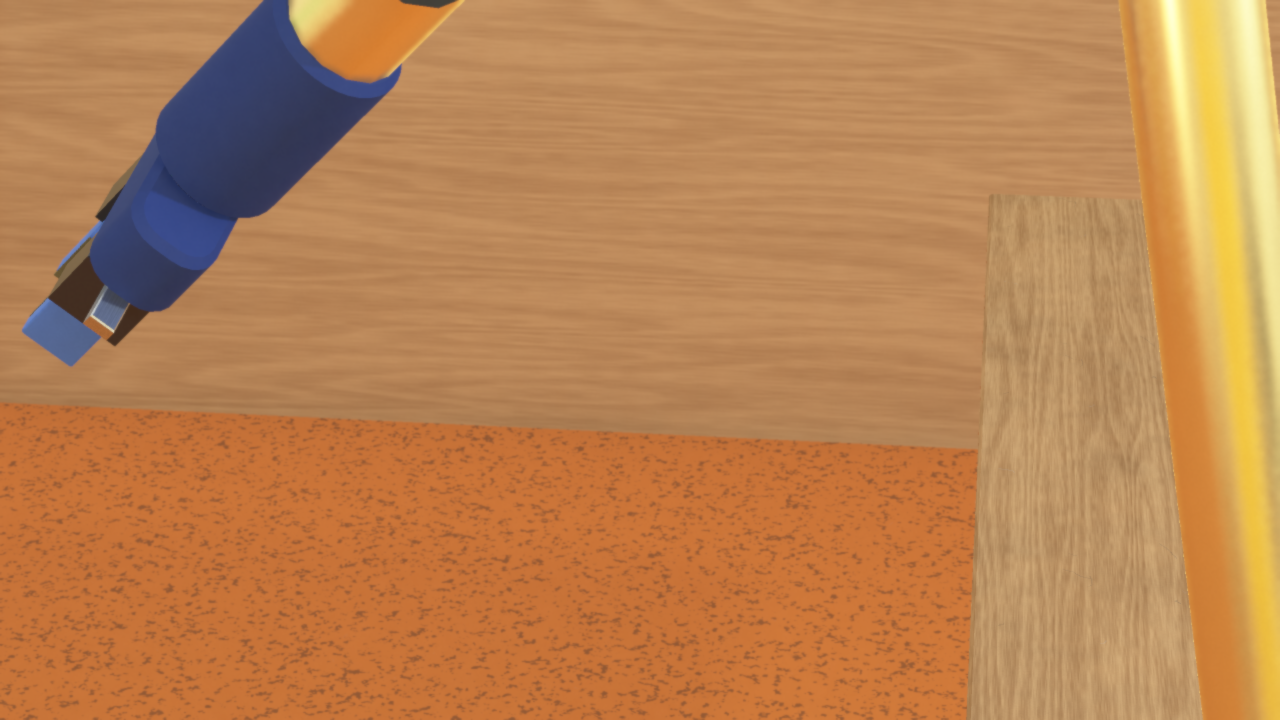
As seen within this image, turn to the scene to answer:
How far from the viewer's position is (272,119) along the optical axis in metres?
0.99

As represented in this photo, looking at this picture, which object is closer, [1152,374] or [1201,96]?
[1201,96]

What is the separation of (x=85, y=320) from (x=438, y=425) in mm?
3024

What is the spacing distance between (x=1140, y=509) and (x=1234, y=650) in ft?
2.35

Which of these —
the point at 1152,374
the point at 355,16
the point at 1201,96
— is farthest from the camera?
the point at 1152,374

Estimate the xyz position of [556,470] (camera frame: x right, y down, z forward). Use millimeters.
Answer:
(-105, 139, 3901)

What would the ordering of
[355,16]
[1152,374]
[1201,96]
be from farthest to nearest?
[1152,374] → [355,16] → [1201,96]

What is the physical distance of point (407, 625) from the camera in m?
3.48

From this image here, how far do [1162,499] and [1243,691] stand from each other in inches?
28.69

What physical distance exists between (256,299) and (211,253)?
9.904 ft

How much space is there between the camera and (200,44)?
3.90 metres

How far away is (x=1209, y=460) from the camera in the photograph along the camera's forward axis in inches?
35.71

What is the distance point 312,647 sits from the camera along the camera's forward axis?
3422 mm

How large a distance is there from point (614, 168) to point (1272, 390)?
3.02 metres

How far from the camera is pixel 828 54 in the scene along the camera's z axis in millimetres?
3815

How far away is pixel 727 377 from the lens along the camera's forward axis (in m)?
3.98

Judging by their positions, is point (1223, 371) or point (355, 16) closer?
point (1223, 371)

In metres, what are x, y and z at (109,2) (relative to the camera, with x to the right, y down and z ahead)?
(-0.668, -0.450, 3.897)

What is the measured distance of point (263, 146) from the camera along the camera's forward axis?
1.00 m

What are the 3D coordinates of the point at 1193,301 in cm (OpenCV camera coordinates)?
(16.0, -1.7, 89.3)

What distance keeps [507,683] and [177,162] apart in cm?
236.1

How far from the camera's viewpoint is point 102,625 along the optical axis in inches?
136.67

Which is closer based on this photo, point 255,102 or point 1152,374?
point 255,102
